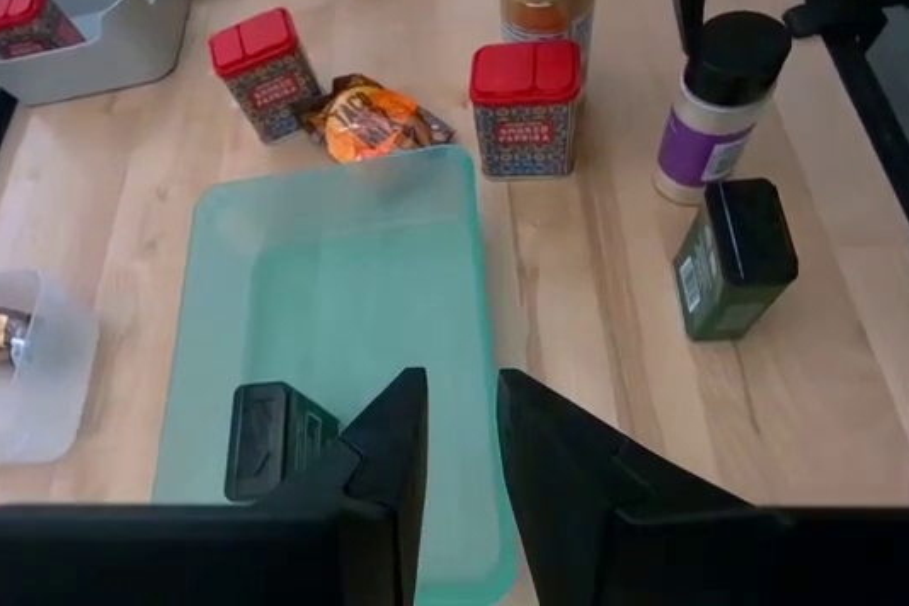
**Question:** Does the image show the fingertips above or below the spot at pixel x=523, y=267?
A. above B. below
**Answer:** B

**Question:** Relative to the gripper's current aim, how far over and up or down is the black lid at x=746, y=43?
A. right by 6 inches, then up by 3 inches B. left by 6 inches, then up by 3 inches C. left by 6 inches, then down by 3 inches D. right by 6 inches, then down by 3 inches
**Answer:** A

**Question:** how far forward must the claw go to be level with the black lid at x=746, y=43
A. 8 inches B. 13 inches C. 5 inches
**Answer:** A

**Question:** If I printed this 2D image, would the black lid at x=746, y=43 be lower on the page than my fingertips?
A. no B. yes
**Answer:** A

